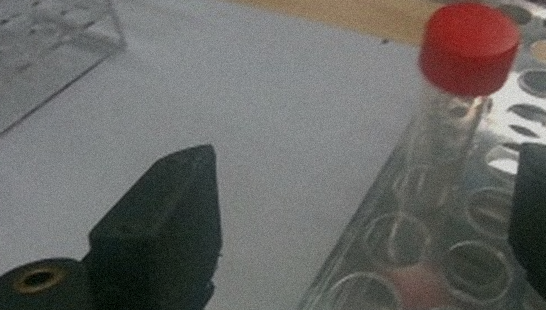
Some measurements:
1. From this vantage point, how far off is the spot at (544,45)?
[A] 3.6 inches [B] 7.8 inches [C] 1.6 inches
[B] 7.8 inches
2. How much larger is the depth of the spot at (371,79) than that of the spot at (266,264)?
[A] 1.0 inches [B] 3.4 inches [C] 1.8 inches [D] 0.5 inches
[B] 3.4 inches
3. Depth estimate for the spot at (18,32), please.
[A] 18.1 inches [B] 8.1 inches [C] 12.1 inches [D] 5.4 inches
[C] 12.1 inches
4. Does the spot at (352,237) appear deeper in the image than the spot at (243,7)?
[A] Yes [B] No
[B] No
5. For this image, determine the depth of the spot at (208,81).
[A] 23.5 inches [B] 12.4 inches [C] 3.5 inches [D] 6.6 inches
[B] 12.4 inches
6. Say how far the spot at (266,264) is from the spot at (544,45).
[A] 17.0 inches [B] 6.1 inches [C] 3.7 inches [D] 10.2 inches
[B] 6.1 inches
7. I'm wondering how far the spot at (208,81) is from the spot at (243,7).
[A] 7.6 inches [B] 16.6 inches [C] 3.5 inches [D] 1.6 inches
[C] 3.5 inches
